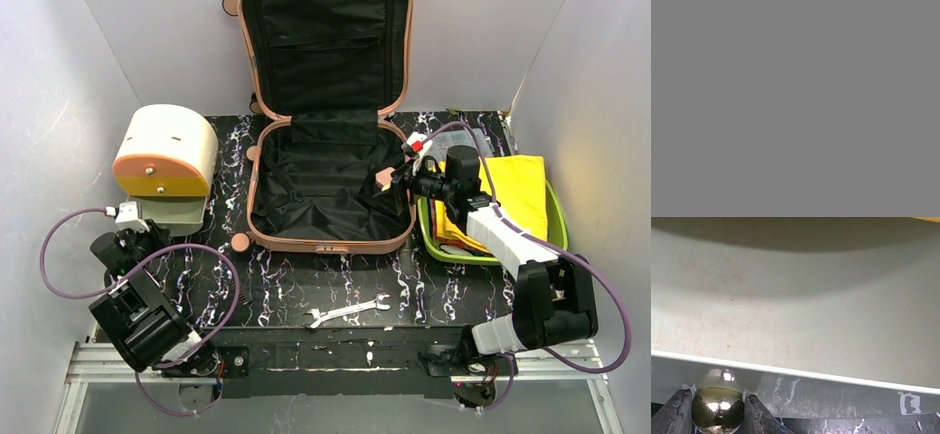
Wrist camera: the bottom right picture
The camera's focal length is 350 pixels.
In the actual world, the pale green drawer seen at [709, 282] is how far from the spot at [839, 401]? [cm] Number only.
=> 11
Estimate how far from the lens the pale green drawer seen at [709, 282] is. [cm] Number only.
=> 21
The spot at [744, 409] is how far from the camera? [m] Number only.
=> 0.14
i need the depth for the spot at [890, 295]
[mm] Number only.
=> 204
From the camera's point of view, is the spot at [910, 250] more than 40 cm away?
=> No
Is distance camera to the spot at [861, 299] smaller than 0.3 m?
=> Yes
